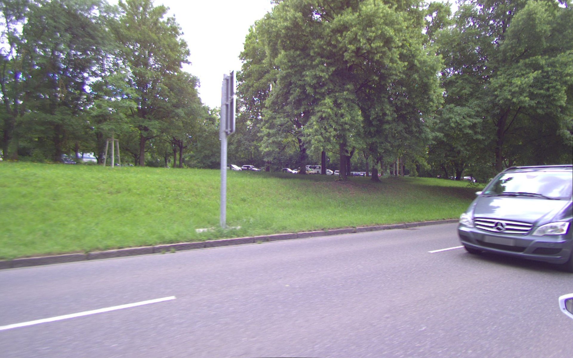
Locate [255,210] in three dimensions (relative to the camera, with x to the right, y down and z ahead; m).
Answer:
(-1.21, 1.03, 10.75)

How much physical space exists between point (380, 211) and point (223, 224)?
6872mm

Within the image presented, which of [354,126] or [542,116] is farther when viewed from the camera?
[542,116]

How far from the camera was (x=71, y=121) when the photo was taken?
1055 inches

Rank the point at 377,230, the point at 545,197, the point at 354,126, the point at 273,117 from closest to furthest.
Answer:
1. the point at 545,197
2. the point at 377,230
3. the point at 354,126
4. the point at 273,117

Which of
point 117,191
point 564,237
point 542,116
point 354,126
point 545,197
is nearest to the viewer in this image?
point 564,237

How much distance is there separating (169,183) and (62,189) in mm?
3523

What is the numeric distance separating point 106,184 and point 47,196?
2.13 m

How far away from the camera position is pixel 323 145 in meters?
13.5

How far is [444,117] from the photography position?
18474 mm

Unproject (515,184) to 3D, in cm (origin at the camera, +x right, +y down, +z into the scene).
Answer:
(605, 10, 783)

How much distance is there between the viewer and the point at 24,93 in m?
26.3

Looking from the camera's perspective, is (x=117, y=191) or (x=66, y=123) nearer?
(x=117, y=191)

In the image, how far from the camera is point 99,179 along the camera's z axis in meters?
11.3

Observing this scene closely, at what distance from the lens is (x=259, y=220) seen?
9058 mm

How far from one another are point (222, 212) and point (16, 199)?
584 cm

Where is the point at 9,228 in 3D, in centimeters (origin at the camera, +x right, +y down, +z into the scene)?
(-657, 107, 692)

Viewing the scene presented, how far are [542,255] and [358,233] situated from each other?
4.33 meters

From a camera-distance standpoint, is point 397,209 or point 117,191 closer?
point 117,191

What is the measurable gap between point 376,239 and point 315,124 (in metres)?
7.18

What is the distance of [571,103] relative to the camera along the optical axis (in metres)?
16.5

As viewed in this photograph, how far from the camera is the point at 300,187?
49.8ft

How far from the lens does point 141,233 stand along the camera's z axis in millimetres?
7165
